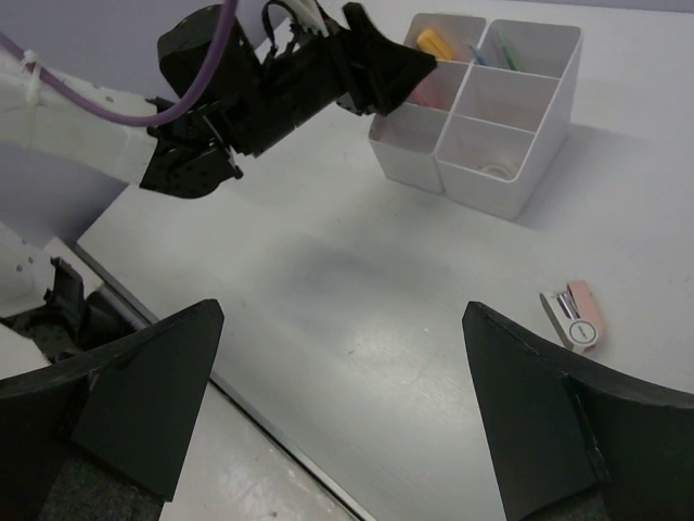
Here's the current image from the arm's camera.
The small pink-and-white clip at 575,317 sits 0.377 meters from the camera.
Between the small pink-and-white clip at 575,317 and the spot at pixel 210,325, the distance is 0.341 meters.
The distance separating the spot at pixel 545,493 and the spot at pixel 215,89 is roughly 0.338 meters.
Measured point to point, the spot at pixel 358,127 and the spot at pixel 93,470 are 0.595 meters apart.
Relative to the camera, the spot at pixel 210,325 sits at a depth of 0.141 meters.
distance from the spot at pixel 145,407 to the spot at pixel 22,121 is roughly 0.305 meters
